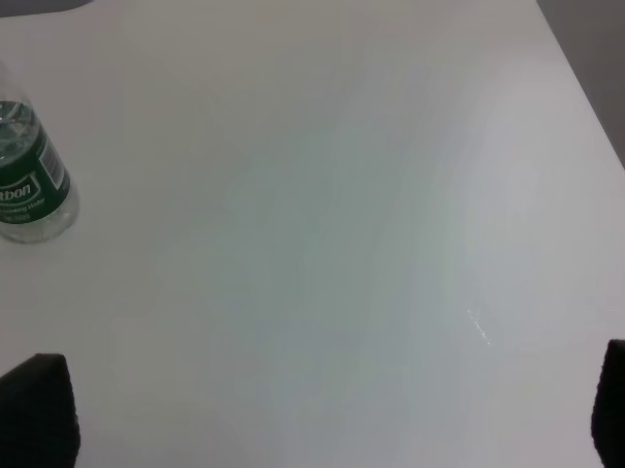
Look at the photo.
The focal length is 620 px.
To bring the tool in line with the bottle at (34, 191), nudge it left.
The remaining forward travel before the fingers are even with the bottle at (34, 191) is 25 cm.
